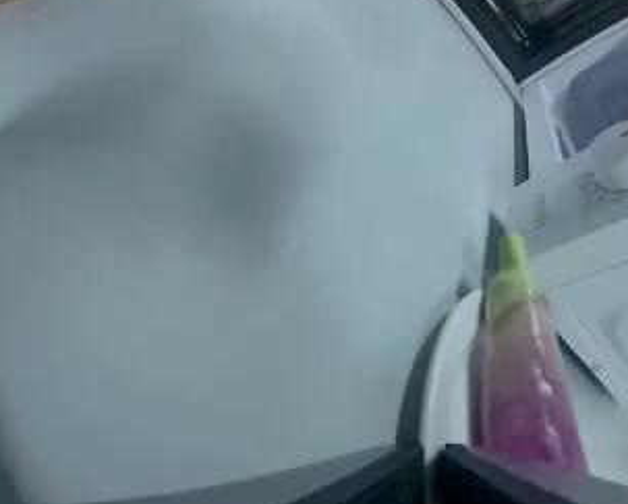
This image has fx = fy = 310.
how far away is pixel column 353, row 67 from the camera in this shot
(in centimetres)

Approximately 18.7 cm.

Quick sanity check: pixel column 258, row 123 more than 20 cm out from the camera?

No.

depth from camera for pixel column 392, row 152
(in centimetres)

Approximately 17.2 cm.

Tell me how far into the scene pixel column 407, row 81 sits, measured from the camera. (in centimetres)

Approximately 21.9 cm.

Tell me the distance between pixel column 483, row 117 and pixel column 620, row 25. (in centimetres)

Approximately 28.3 cm.

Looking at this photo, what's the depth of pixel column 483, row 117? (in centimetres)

Approximately 28.7 cm.

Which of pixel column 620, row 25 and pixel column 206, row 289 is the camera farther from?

Pixel column 620, row 25.

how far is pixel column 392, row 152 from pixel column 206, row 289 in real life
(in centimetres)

Approximately 12.4 cm.

